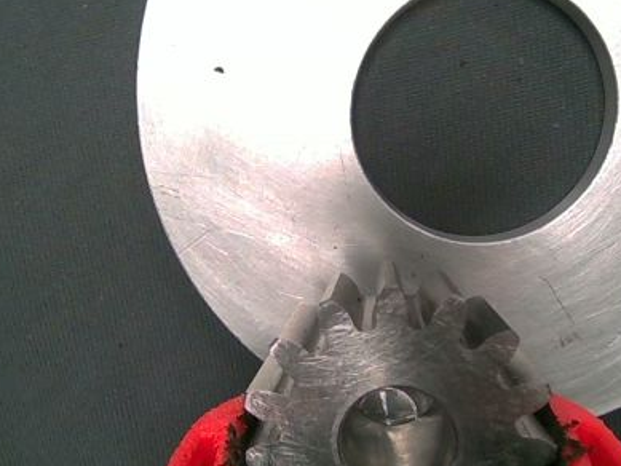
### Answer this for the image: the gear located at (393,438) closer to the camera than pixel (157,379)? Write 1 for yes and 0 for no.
1

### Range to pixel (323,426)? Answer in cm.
about 7.8 cm

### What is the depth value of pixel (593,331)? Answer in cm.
about 12.0 cm

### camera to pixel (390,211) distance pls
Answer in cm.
about 12.2 cm

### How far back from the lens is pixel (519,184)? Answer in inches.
about 4.8 in

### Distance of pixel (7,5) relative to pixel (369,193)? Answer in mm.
about 84 mm

